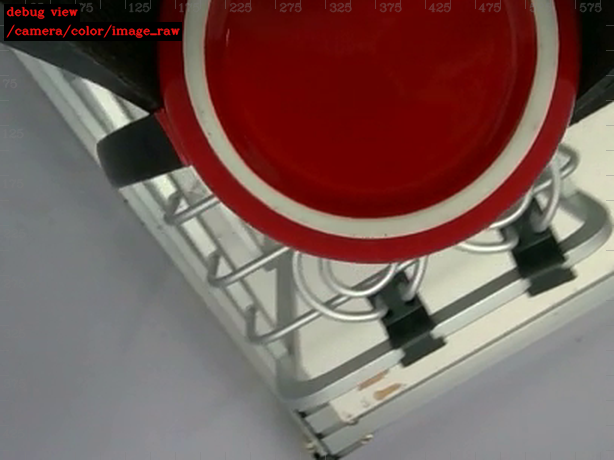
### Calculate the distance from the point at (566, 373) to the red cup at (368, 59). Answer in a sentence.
Measured point to point, the point at (566, 373) and the red cup at (368, 59) are 45.7 centimetres apart.

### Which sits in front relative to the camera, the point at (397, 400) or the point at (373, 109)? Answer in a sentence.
In the comparison between the point at (397, 400) and the point at (373, 109), the closer to the camera is the point at (373, 109).

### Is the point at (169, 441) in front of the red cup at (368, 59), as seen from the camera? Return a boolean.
false

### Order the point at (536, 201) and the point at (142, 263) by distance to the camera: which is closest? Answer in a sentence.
Of the point at (536, 201) and the point at (142, 263), the camera is closer to the point at (536, 201).

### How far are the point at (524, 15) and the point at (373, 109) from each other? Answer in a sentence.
A straight line from the point at (524, 15) to the point at (373, 109) would be 3.2 centimetres long.

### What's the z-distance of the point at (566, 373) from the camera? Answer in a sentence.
Judging by eye, the point at (566, 373) is 48.6 centimetres from the camera.

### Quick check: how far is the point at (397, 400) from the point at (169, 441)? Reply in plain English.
Straight-line distance, the point at (397, 400) to the point at (169, 441): 23.1 centimetres.

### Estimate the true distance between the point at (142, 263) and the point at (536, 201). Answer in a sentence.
As the crow flies, the point at (142, 263) to the point at (536, 201) is 32.6 centimetres.

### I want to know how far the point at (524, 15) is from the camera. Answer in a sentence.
The point at (524, 15) appears at a camera distance of 10.2 centimetres.

